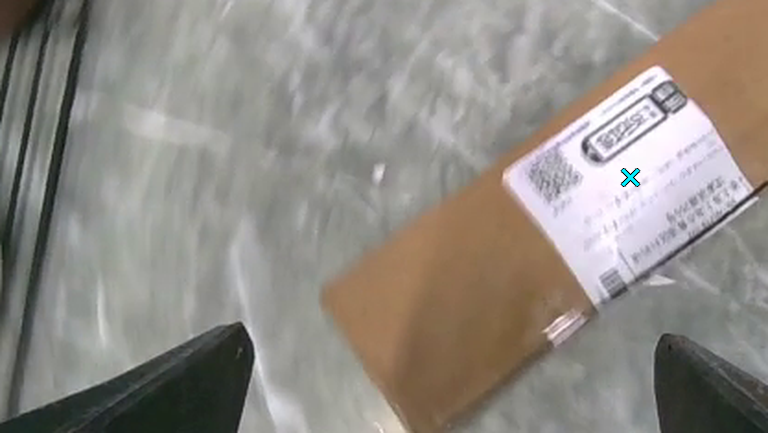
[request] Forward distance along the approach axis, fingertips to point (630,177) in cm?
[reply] 11.5
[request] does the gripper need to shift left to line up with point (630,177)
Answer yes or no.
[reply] No
